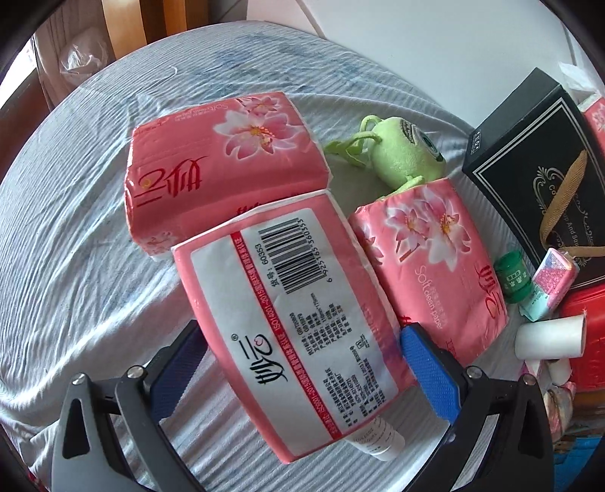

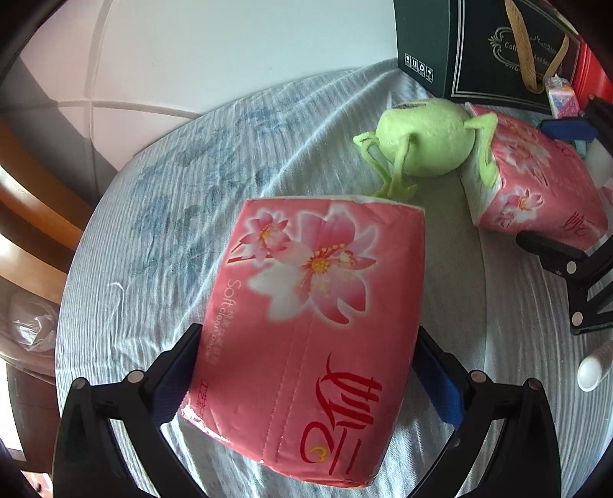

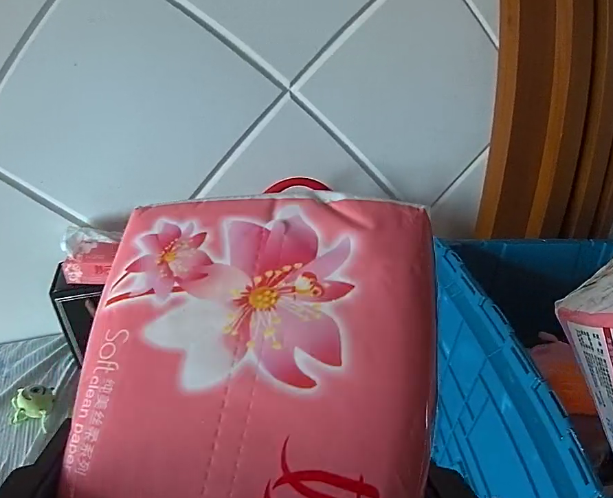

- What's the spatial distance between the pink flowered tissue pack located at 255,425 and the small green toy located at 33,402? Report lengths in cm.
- 69.2 cm.
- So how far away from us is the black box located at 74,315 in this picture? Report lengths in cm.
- 64.0 cm.
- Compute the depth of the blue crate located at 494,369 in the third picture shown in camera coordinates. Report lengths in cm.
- 36.1 cm.
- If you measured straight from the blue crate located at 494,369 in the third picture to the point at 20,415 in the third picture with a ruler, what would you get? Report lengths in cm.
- 72.3 cm.
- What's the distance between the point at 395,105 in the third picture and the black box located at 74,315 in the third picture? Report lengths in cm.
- 71.8 cm.
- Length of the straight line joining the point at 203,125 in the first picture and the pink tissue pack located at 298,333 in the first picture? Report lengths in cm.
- 12.3 cm.
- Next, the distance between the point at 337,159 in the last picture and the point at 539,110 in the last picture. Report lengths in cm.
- 46.0 cm.
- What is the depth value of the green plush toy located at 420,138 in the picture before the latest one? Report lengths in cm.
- 10.9 cm.
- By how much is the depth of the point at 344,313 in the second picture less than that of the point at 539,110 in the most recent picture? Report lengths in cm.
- 69.1 cm.
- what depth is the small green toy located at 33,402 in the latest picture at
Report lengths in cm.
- 56.2 cm.
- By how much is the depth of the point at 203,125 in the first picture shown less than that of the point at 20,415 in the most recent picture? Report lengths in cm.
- 45.4 cm.
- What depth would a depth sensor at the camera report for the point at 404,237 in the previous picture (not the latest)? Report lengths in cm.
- 8.1 cm.
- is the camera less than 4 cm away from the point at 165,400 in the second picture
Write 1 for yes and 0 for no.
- 0
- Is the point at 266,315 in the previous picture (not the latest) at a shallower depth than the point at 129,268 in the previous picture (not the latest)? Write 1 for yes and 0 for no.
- 1
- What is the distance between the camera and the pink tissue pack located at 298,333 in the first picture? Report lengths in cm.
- 9.2 cm.
